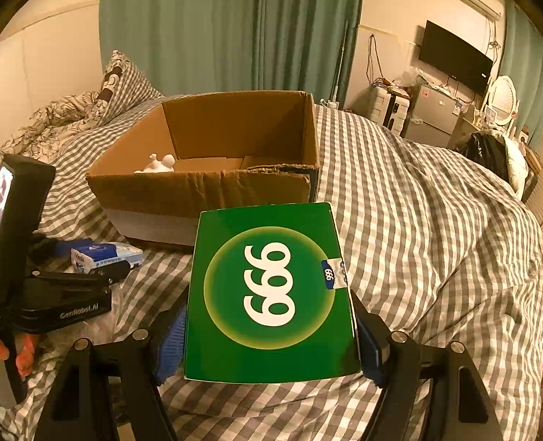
* **estimated depth of the point at column 87, row 213 (meters):** 0.238
* **distance the point at column 358, row 145 to the point at column 310, row 55 (meters):** 1.854
* **the point at column 381, row 99 distance from viewpoint (meters):** 1.321
* **proximity winner the point at column 101, row 302 vs the point at column 195, row 353:** point at column 195, row 353
* **depth at the point at column 358, row 145 (meters):** 0.403
* **camera-to-point at column 310, row 55 distance (meters):** 1.628
